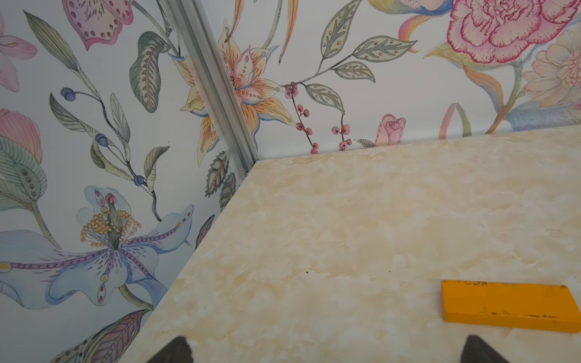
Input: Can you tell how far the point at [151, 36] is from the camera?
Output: 15.9 in
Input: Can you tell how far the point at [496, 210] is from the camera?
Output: 10.5 in
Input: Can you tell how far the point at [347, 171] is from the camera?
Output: 16.2 in
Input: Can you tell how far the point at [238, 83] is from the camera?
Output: 20.1 in
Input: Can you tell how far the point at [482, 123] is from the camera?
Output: 16.4 in
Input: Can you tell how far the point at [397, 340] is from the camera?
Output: 7.8 in
